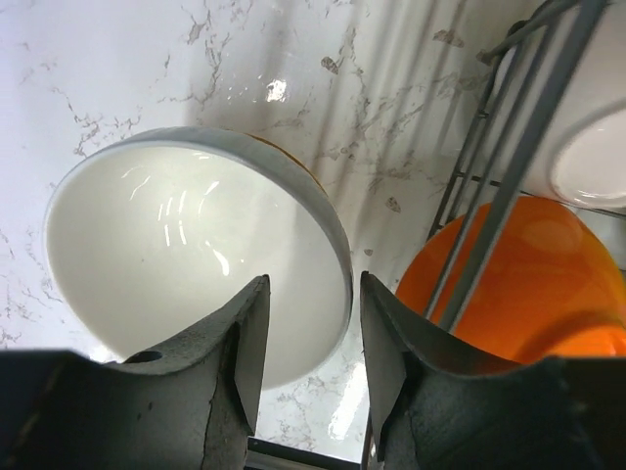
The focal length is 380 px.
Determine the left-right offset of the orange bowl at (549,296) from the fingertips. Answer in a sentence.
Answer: For the fingers to line up with the orange bowl at (549,296), the hand should shift 90 millimetres right.
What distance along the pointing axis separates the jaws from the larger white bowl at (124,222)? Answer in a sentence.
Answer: The gripper's remaining advance to be level with the larger white bowl at (124,222) is 30 millimetres.
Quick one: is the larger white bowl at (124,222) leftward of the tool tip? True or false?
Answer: true
